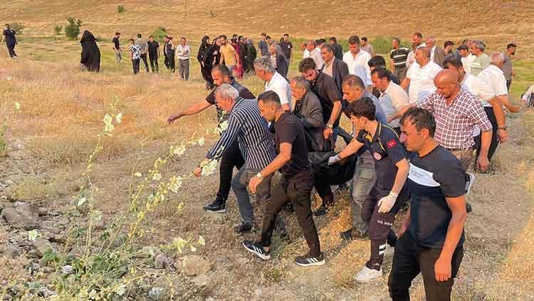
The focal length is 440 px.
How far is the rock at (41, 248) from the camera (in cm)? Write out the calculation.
Edges: (38, 238), (46, 253)
True size ~ 16.4 cm
Apparent size = sqrt((46 - 38)**2 + (253 - 238)**2) = 17 px
Depth = focal length * true size / apparent size = 440 * 16.4 / 17 = 424.5 cm
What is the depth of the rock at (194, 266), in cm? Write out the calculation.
Edges: (181, 265), (210, 265)
True size ~ 27.5 cm
Apparent size = 210 - 181 = 29 px
Depth = focal length * true size / apparent size = 440 * 27.5 / 29 = 417.2 cm
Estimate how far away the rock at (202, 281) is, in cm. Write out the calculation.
Edges: (191, 281), (211, 278)
True size ~ 17.8 cm
Apparent size = sqrt((211 - 191)**2 + (281 - 278)**2) = 20 px
Depth = focal length * true size / apparent size = 440 * 17.8 / 20 = 391.6 cm
